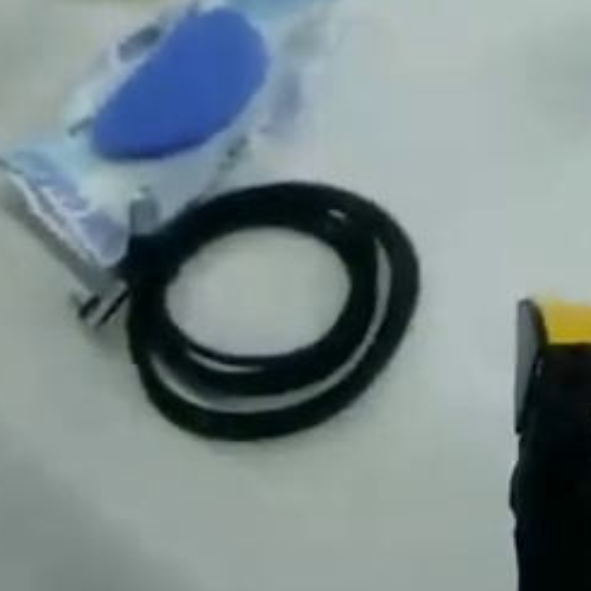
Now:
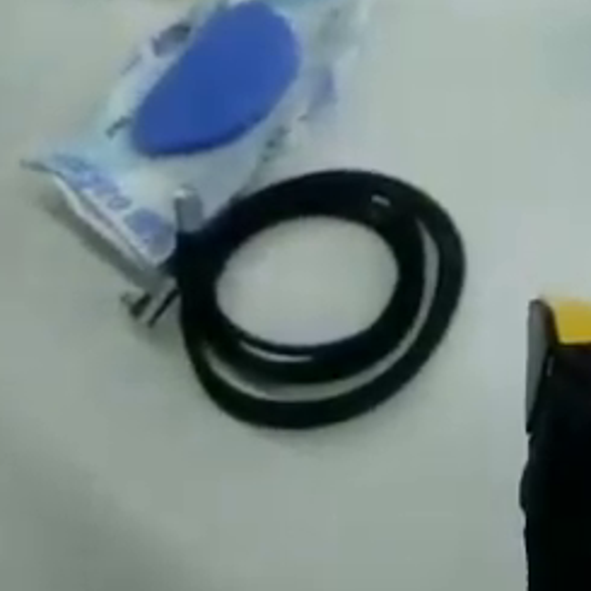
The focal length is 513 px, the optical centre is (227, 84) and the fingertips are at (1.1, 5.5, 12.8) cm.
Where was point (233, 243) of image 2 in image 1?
[186, 250]
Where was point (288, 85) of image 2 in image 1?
[253, 94]
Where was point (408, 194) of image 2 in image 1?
[366, 209]
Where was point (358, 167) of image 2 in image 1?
[317, 180]
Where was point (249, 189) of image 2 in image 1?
[206, 195]
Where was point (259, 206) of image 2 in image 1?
[214, 214]
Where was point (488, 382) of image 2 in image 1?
[443, 396]
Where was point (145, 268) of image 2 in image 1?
[97, 271]
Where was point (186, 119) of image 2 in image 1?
[149, 123]
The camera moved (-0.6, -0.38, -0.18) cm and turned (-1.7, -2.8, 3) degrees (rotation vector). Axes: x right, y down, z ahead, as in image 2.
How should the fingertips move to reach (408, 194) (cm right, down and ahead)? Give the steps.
Match in image 1: (366, 209)
Lens distortion: too large to triangulate
Depth ≈ 19.2 cm
Right of the camera ≈ 7.2 cm
Down from the camera ≈ 4.4 cm
Offset = (right, down, depth) − fingertips = (7.2, 4.4, 19.2) − (1.1, 5.5, 12.8) = (6.1, -1.1, 6.4) cm
Between the fingers? no
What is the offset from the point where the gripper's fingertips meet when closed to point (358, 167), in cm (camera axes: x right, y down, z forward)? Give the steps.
Match in image 1: (317, 180)
Lens distortion: too large to triangulate
Depth ≈ 21.8 cm
Right of the camera ≈ 5.7 cm
Down from the camera ≈ 3.7 cm
Offset = (right, down, depth) − fingertips = (5.7, 3.7, 21.8) − (1.1, 5.5, 12.8) = (4.6, -1.8, 9.0) cm
Between the fingers? no
